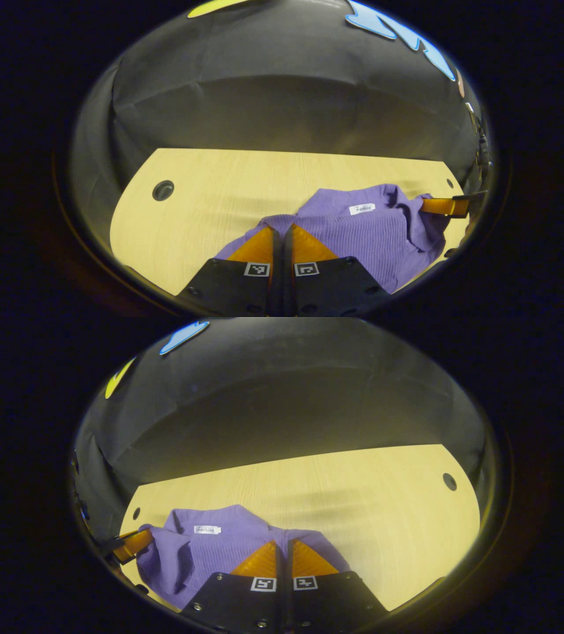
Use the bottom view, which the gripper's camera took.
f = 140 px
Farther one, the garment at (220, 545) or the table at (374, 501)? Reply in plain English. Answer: Seen from the camera, of the garment at (220, 545) and the table at (374, 501) the further one is the table.
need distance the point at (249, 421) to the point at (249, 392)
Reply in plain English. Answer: The straight-line distance between the point at (249, 421) and the point at (249, 392) is 67 mm.
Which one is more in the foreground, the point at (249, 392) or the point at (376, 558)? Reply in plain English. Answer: Between the point at (249, 392) and the point at (376, 558), the one more in the foreground is the point at (376, 558).
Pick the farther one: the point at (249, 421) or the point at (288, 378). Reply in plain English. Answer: Between the point at (249, 421) and the point at (288, 378), the more distant from the lens is the point at (249, 421).
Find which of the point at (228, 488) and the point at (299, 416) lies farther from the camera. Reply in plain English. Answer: Checking the point at (228, 488) against the point at (299, 416), the farther from the camera turns out to be the point at (228, 488).
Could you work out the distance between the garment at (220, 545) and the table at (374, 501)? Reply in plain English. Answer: Straight-line distance, the garment at (220, 545) to the table at (374, 501): 242 mm.
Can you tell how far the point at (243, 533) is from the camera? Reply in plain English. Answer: The distance from the camera to the point at (243, 533) is 183 mm.
